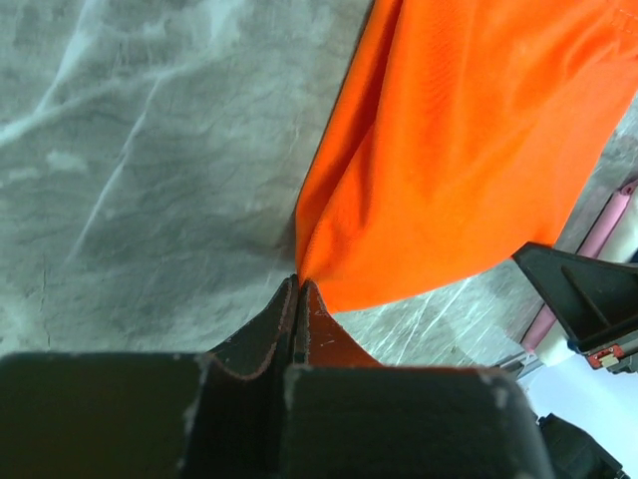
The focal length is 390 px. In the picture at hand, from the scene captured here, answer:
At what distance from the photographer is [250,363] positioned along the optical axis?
0.072 m

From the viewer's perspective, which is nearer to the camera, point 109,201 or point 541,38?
point 109,201

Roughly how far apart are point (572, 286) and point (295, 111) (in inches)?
9.92

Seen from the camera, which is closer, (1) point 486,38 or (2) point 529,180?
(1) point 486,38

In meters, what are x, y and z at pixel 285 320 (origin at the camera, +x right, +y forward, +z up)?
(-0.008, 0.102, -0.021)

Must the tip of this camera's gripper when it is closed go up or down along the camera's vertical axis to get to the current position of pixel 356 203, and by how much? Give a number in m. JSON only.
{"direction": "up", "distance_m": 0.034}

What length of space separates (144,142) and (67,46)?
28 mm

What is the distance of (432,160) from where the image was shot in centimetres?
17.3

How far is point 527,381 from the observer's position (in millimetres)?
697

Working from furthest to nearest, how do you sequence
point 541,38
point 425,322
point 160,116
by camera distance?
point 425,322
point 541,38
point 160,116

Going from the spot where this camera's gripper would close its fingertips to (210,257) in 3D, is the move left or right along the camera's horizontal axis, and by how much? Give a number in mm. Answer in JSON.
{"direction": "left", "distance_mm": 33}

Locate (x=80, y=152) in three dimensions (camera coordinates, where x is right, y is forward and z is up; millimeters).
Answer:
(-62, 100, 23)

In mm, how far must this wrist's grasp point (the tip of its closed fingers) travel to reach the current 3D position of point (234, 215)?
37

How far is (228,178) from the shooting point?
0.130m

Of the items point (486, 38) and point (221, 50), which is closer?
point (221, 50)

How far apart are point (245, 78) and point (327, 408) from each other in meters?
0.107

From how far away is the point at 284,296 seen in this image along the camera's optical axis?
0.399ft

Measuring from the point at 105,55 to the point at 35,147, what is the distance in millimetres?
28

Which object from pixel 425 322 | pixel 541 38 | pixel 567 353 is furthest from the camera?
pixel 567 353

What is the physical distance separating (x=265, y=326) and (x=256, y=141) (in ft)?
0.209

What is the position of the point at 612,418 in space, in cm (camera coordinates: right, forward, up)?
(49.6, 64.9, -29.7)

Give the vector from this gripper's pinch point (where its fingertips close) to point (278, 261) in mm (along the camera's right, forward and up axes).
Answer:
(-11, 16, 9)

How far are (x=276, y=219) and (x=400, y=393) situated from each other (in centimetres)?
12.4

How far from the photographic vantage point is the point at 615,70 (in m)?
0.244

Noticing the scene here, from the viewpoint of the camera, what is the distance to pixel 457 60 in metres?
0.152

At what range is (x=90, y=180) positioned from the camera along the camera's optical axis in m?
0.105

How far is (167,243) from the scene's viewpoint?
0.130m
